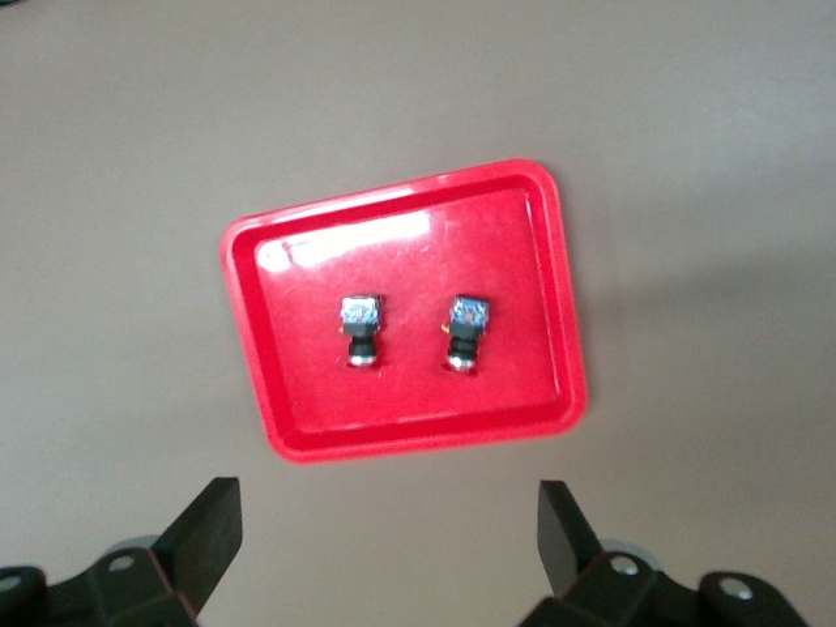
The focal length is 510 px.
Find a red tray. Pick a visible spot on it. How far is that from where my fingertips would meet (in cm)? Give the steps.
Where the fingertips would meet: pixel (390, 510), depth ≈ 16.4 cm
Red tray: pixel (419, 242), depth ≈ 50.5 cm
Forward = object depth - fingertip depth = 50.5 - 16.4 = 34.1 cm
Right of the fingertips ≈ 0.8 cm
Down from the fingertips ≈ -13.9 cm
Distance = sqrt(forward^2 + right^2 + down^2) = sqrt(34.1^2 + 0.8^2 + (-13.9)^2) = 36.8 cm
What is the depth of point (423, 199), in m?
0.483
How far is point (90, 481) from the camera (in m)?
0.617
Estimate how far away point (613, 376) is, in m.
0.506
